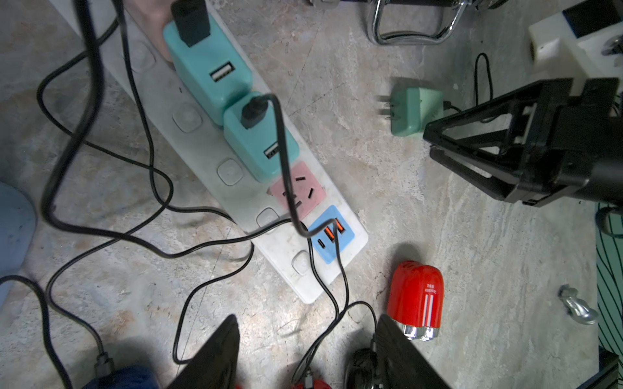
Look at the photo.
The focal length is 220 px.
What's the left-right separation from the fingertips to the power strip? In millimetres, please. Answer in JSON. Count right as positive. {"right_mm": -71}
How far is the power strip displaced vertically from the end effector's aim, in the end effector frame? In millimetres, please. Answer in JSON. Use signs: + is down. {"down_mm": -51}
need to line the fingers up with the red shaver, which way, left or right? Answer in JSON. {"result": "right"}
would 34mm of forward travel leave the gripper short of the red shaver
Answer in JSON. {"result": true}
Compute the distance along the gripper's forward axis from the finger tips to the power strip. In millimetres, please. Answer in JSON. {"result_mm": 85}
